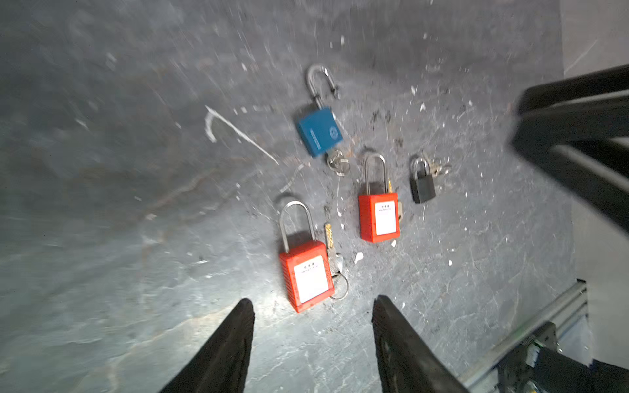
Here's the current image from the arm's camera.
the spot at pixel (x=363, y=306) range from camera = 240mm
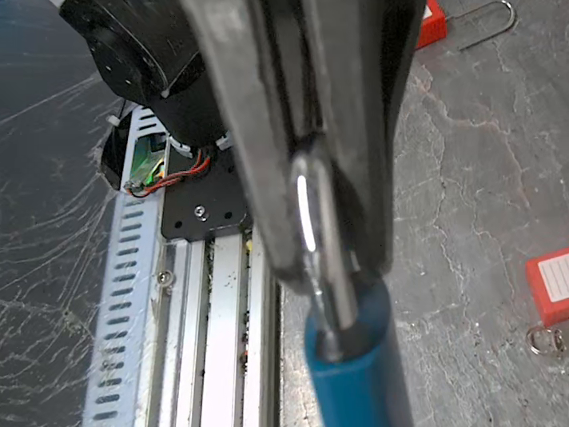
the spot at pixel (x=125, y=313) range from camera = 432mm
